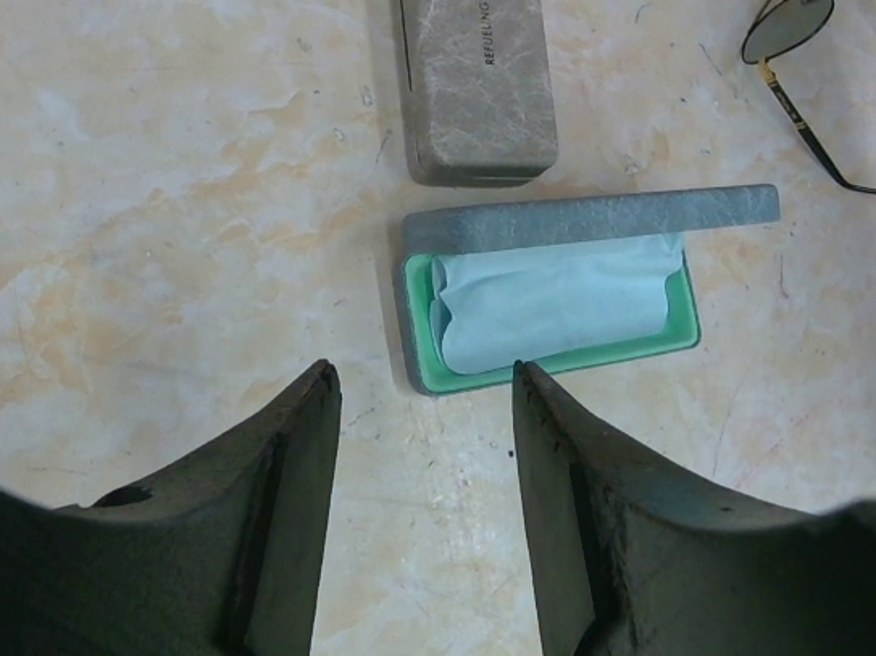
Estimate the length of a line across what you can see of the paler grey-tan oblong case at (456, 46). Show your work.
Physical span ~ 7.0 cm
Endpoints: (402, 51), (545, 40)
Apparent span = sqrt((545 - 402)**2 + (51 - 40)**2) = 143 px
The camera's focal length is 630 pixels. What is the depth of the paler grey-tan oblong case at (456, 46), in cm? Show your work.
Distance from the camera = focal length * physical span / apparent span = 630 * 7.0 / 143 = 30.8 cm
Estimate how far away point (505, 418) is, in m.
0.307
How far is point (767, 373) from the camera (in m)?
0.366
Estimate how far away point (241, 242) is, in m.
0.277
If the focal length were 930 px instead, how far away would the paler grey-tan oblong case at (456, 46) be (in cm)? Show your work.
Distance from the camera = focal length * physical span / apparent span = 930 * 7.0 / 143 = 45.5 cm
